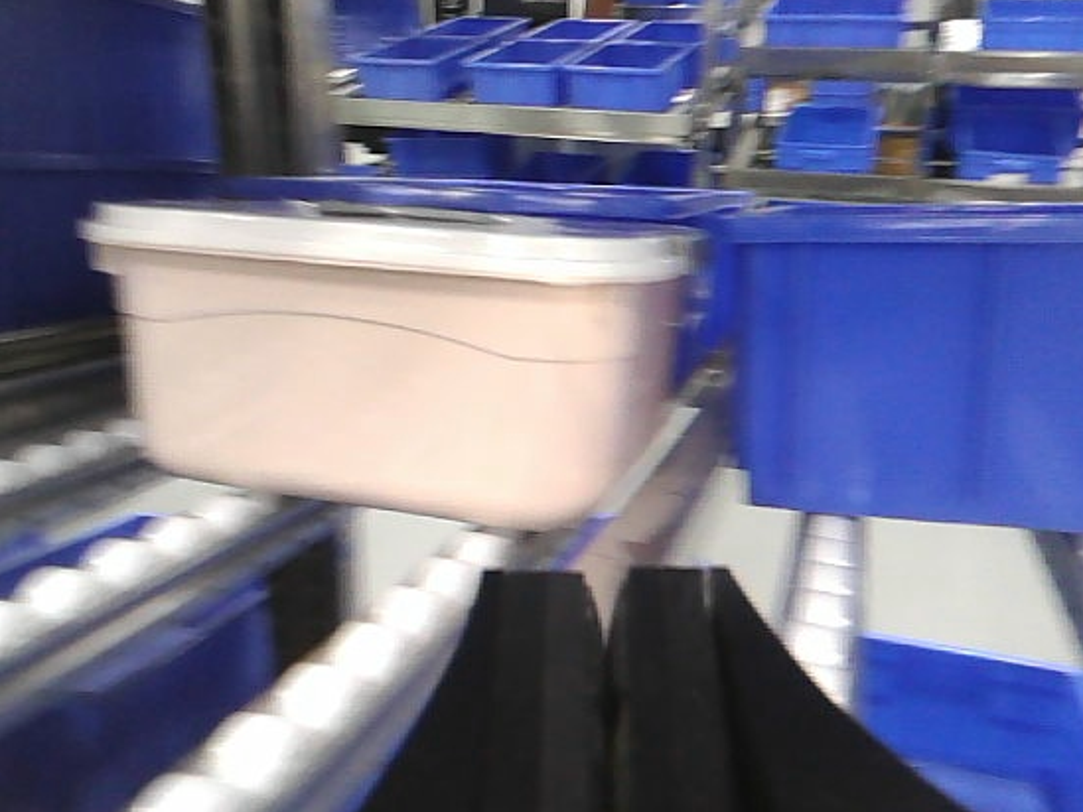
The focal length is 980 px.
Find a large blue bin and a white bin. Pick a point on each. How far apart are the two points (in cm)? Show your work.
Large blue bin: at (977, 363), depth ~ 50.9 cm
White bin: at (450, 363), depth ~ 47.0 cm
Difference in the image plane ~ 26.5 cm
Depth difference = 50.9 - 47.0 = 3.9 cm
Straight-line distance = sqrt(difference in the image plane**2 + depth difference**2) = sqrt(26.5**2 + 3.9**2) = 26.8 cm
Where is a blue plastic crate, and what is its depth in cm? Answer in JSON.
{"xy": [1016, 738], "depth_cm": 106.1}
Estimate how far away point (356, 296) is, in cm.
47.4
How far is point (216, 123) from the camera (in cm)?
86.2
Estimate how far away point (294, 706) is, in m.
0.354
